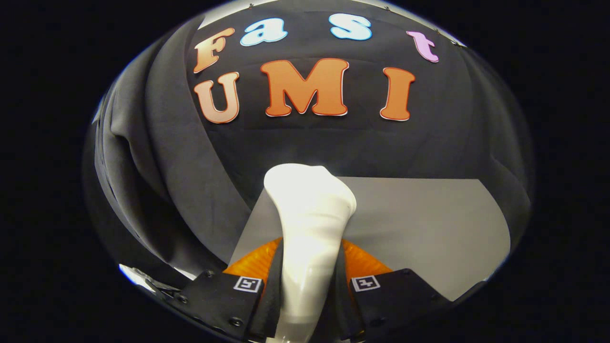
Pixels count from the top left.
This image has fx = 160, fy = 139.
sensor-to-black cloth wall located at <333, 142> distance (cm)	78
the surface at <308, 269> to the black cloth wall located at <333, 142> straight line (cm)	76
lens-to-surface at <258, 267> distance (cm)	8
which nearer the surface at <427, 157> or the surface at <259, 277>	surface at <259, 277>
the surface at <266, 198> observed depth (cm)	24
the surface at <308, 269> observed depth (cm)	9
